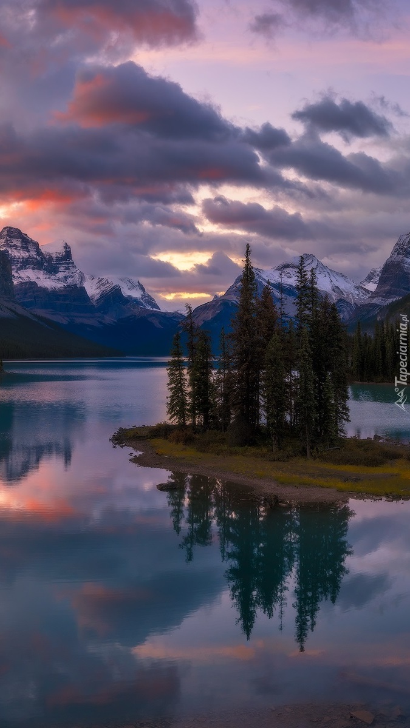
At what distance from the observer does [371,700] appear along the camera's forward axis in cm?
1720

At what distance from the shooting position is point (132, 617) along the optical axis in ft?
75.8

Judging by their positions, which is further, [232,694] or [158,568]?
[158,568]

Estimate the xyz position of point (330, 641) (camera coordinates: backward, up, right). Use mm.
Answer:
(-21391, -10397, 4704)

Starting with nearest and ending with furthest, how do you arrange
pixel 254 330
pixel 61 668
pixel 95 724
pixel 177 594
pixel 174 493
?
pixel 95 724
pixel 61 668
pixel 177 594
pixel 174 493
pixel 254 330

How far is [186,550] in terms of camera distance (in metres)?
32.0

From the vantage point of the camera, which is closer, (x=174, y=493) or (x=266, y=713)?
(x=266, y=713)

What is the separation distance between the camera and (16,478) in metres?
48.7

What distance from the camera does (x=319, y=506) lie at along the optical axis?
3891 cm

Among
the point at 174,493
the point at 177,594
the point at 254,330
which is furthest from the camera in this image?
the point at 254,330

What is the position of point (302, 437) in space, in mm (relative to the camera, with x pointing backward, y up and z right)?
(-58344, -7469, 9917)

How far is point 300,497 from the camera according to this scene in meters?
40.9

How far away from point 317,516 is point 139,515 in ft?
38.6

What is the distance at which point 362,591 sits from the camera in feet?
85.7

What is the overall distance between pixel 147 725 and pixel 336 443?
43.1 metres

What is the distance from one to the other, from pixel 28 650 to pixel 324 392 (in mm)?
41403

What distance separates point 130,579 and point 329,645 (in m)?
10.1

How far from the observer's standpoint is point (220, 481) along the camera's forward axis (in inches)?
1860

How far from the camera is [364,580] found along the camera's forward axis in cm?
2731

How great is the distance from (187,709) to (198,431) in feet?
168

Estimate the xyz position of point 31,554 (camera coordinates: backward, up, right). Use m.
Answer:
(-30.22, -10.10, -9.15)

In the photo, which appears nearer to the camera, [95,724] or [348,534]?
[95,724]

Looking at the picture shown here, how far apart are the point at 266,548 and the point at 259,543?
33.4 inches
